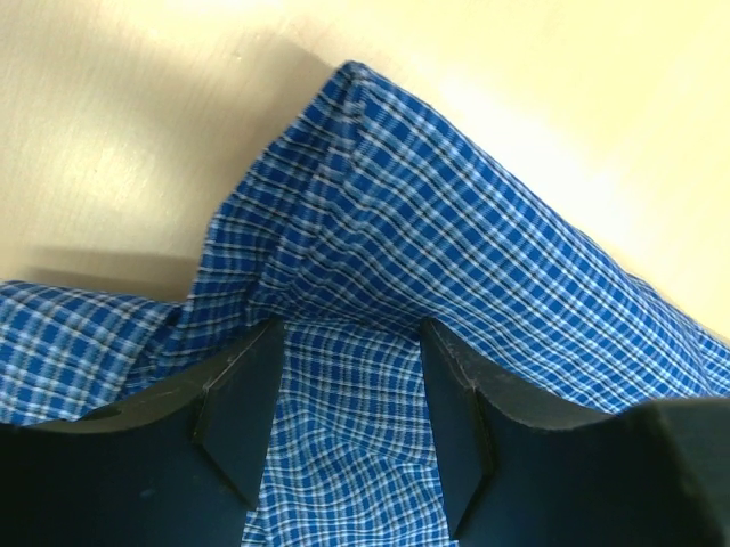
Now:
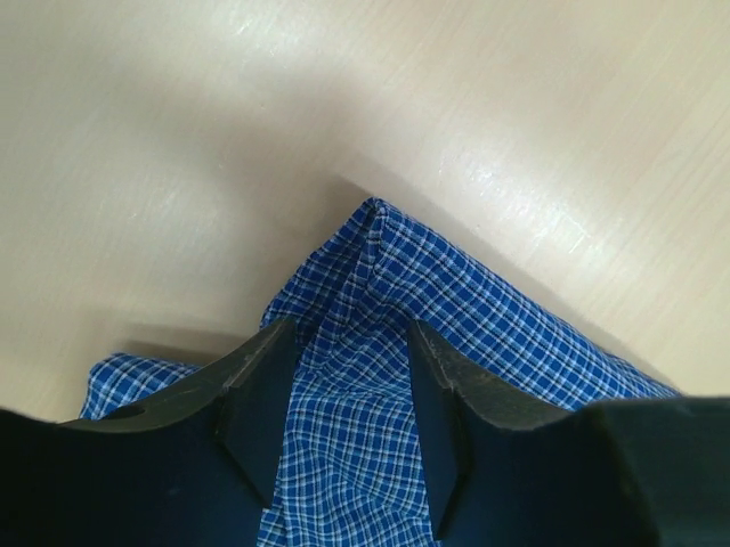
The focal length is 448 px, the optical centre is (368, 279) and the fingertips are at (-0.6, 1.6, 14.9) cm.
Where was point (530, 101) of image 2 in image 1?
out of view
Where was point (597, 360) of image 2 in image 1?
[619, 281]
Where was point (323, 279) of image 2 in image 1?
[286, 179]
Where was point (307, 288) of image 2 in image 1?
[265, 191]
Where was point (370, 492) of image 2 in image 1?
[352, 438]
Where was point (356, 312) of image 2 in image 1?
[329, 219]
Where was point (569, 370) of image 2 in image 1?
[587, 293]
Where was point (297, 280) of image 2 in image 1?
[251, 180]
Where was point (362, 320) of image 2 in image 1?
[337, 229]
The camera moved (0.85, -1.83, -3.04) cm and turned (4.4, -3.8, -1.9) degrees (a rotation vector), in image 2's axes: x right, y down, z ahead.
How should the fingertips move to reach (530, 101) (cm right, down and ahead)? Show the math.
In image 1: out of view, so can't triangulate
Estimated depth ≈ 15.8 cm
Right of the camera = (x - centre x) · depth / focal length = (530 - 368) · 15.8 / 448 = 5.7 cm
Down from the camera = (y - centre y) · depth / focal length = (101 - 279) · 15.8 / 448 = -6.3 cm
From the fingertips = (right, down, depth) - fingertips = (5.7, -6.3, 15.8) - (-0.6, 1.6, 14.9) = (6.3, -7.9, 0.9) cm
Would closing now pinch that exact spot? no
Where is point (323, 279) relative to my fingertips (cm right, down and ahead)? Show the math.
In image 1: (286, 179)
Lens distortion: small
Without the rotation = (286, 179) rotated by (-4.4, 3.8, 1.9) degrees = (320, 213)
Shift in y = 213 - 279 = -66 px
Pixels from centre = 213 - 279 = -66 px
Depth = (focal length · move down - pixels from centre · move ahead) / shift = (448 · (-1.83) - (-66) · (-3.04)) / (-66) = (-819.84 - 200.64) / (-66) = -1020.48 / (-66) = 15.5 cm
Right of the camera = (x - centre x) · depth / focal length = (323 - 368) · 15.5 / 448 = -1.6 cm
Down from the camera = (y - centre y) · depth / focal length = (279 - 279) · 15.5 / 448 = 0.0 cm
From the fingertips = (right, down, depth) - fingertips = (-1.6, 0.0, 15.5) - (-0.6, 1.6, 14.9) = (-1.0, -1.6, 0.6) cm
Would closing now pinch that exact spot? no
